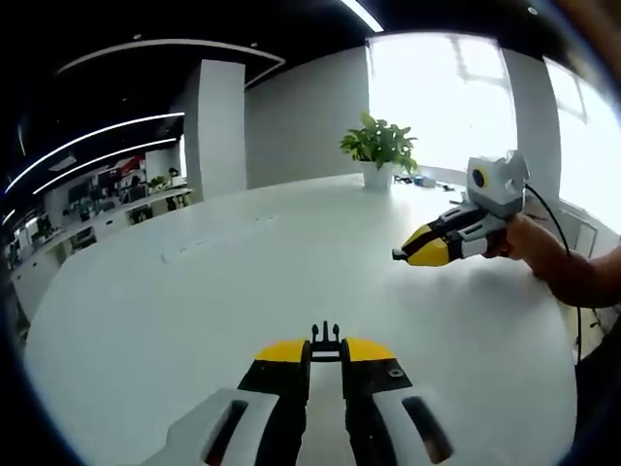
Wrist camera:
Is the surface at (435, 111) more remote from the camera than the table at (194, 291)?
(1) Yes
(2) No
1

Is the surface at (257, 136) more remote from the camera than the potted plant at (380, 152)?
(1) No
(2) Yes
2

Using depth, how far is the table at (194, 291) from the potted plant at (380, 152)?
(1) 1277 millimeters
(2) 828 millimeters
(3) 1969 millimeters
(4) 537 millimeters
2

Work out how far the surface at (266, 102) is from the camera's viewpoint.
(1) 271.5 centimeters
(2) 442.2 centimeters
1

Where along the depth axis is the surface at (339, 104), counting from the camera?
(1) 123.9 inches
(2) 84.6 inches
2

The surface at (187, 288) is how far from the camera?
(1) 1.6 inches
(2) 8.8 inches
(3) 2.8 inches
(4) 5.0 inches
2

